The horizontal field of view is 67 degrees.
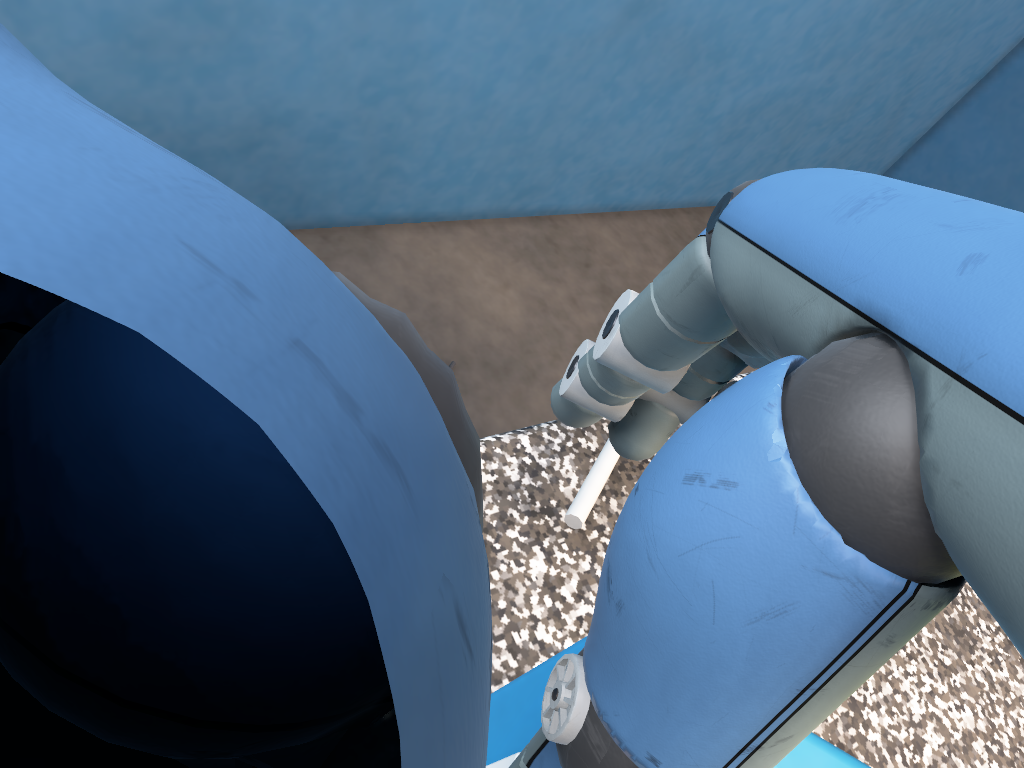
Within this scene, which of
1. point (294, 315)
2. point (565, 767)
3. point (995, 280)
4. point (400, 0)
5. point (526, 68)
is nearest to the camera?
point (294, 315)

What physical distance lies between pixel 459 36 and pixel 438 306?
522 mm

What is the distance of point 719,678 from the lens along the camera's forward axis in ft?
0.40

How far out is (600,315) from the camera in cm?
178.8

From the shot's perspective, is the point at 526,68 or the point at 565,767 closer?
the point at 565,767

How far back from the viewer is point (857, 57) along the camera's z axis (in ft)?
6.25

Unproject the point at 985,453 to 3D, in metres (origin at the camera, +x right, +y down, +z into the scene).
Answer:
(0.054, 0.008, 0.088)

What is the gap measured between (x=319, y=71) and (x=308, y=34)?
7.3 centimetres

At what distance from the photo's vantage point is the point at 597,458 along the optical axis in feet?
1.56

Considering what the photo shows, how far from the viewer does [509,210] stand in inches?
71.67

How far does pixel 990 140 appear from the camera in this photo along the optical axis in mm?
2309

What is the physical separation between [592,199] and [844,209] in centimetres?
185.6

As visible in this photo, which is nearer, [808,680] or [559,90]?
[808,680]

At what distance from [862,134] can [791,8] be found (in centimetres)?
78.6

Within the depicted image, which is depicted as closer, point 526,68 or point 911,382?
point 911,382

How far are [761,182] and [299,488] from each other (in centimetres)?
16.5

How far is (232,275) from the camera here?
2.4 cm

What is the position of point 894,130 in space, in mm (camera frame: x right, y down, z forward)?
(1170, -776, 2345)

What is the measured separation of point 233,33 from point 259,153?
0.24 m

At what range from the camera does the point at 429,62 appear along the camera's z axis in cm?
133.1

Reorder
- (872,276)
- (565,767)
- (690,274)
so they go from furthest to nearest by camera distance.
1. (690,274)
2. (565,767)
3. (872,276)

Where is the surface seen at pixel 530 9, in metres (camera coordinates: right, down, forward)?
(0.032, -0.648, 1.327)

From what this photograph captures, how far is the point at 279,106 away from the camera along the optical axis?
1.27 meters
